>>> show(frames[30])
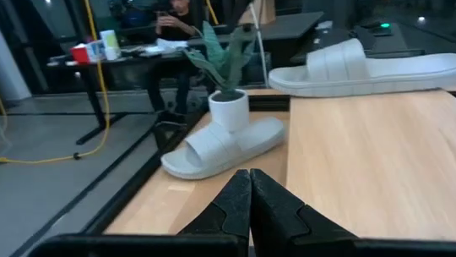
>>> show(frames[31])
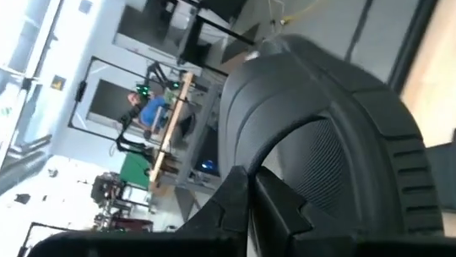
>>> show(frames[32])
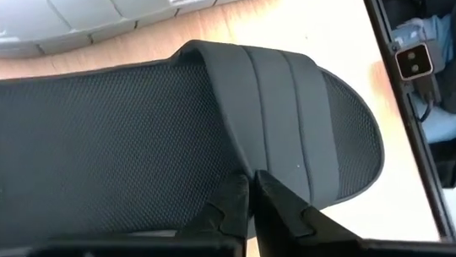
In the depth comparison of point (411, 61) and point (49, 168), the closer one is point (49, 168).
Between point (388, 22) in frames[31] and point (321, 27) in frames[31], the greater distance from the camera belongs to point (321, 27) in frames[31].
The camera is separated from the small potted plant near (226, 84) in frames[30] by 0.639 meters.
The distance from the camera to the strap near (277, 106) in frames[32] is 0.138 meters.
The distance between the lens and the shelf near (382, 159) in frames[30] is 0.243 meters.
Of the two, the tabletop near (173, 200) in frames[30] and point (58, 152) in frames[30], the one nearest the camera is the tabletop near (173, 200) in frames[30].
